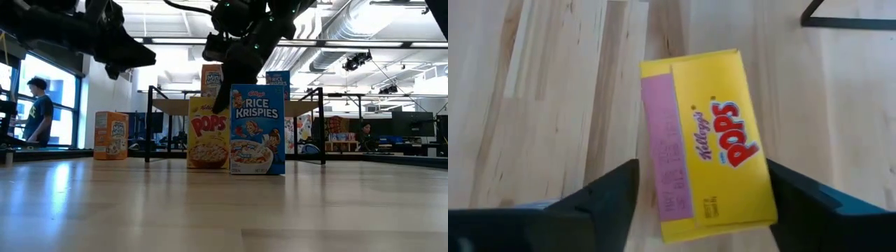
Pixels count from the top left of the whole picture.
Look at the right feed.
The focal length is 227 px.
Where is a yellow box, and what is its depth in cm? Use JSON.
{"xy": [708, 165], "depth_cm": 8.6}
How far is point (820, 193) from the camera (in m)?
0.067
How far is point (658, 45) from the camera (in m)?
0.227
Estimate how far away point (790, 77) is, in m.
0.221
